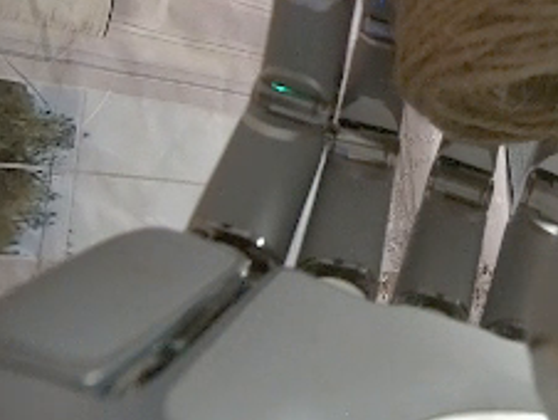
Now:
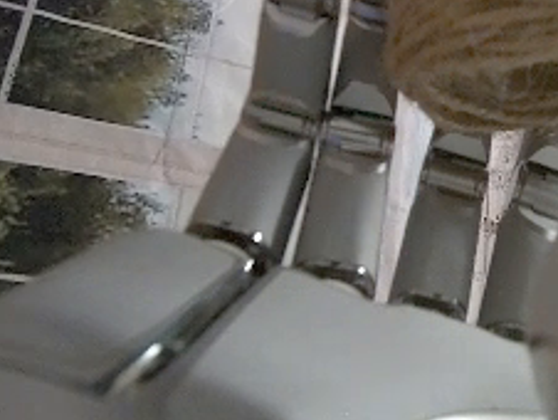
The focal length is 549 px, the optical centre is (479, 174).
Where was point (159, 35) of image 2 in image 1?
[21, 157]
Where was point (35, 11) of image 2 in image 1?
out of view
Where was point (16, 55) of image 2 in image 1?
out of view
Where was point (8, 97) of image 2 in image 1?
out of view
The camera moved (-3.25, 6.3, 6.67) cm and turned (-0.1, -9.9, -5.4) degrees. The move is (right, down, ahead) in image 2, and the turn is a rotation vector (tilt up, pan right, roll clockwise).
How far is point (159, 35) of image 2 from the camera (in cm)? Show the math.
Match in image 1: (21, 157)
Lens distortion: small, but non-square pixels can throw off triangulation
Depth by eye ≈ 47.8 cm
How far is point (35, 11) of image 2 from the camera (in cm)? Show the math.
Match in image 1: out of view, so can't triangulate
Depth by eye ≈ 43.7 cm
